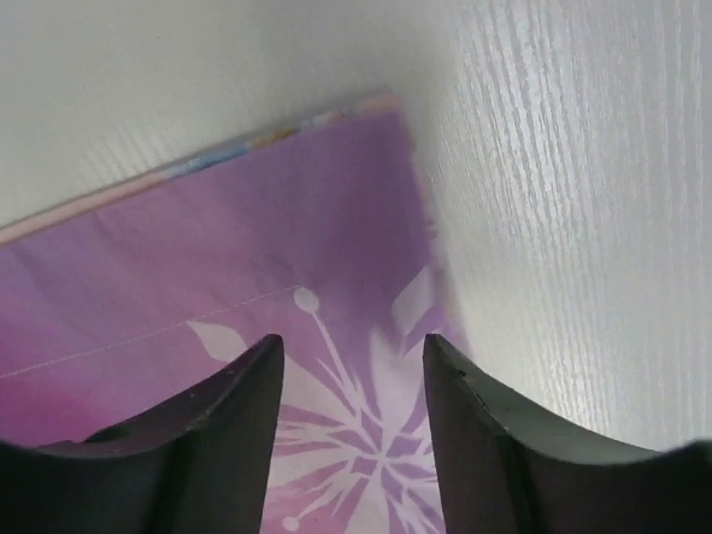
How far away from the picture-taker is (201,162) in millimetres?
141

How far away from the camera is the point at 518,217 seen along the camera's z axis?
5.69 inches

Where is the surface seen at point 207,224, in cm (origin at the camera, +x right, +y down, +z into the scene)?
(-4.7, -1.3, 15.2)

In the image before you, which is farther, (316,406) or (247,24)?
(316,406)

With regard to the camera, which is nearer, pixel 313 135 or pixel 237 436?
pixel 237 436

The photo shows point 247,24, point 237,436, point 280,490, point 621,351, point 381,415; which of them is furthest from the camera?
point 280,490

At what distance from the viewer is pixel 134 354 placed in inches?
7.27

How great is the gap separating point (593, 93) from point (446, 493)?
10.9 cm

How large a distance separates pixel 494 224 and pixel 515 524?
0.323 feet

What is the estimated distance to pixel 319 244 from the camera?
15.3cm

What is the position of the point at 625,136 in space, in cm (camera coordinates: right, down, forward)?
(7.5, -3.6, 13.0)

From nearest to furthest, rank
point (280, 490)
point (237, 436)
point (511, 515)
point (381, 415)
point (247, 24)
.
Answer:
point (511, 515) → point (237, 436) → point (247, 24) → point (381, 415) → point (280, 490)

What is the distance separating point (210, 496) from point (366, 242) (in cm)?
9.3

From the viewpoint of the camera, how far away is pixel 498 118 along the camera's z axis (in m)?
0.129

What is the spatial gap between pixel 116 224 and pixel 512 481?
0.464 feet

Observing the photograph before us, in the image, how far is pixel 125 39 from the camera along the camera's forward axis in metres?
0.125

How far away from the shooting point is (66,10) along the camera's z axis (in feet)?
0.400

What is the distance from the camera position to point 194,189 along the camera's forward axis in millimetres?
146

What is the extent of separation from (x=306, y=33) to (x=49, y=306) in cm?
13.6

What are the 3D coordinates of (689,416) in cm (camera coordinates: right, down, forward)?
(13.5, 6.0, 18.5)

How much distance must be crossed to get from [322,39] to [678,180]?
10.9 cm

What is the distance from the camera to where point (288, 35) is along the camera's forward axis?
0.400ft

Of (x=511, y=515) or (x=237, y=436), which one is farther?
(x=237, y=436)
